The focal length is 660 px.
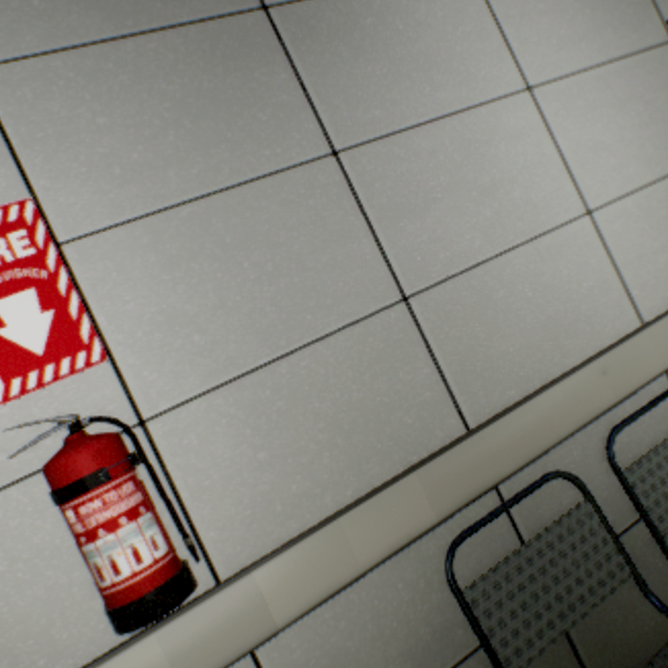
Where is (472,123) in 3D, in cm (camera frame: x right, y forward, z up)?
(47, 215, 70)

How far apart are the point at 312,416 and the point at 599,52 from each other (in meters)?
1.78

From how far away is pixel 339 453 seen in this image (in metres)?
1.81

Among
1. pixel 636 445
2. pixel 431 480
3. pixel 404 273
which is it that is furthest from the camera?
pixel 636 445

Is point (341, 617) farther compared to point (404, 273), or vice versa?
point (404, 273)

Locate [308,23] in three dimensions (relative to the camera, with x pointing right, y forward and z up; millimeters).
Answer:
(-72, 2009, 959)

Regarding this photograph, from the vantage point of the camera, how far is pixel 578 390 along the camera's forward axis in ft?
6.71

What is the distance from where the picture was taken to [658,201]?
93.3 inches

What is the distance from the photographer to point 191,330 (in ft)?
5.71

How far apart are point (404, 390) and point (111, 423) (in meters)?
0.81

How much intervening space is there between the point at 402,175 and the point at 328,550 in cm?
112

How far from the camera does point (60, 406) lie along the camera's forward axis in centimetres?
161

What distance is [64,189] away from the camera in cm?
170

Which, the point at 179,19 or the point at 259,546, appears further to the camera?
the point at 179,19

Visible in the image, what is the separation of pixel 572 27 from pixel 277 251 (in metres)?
1.49

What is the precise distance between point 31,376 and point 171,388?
32 centimetres

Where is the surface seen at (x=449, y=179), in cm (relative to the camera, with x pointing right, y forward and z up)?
(38, 208, 50)

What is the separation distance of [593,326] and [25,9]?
1918 millimetres

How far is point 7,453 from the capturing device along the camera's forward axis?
1561 mm

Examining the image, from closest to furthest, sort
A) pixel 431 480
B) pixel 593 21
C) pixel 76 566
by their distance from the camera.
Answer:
pixel 76 566 → pixel 431 480 → pixel 593 21

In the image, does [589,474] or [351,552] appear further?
[589,474]

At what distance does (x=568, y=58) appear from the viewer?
92.3 inches

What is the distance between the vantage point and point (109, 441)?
147cm
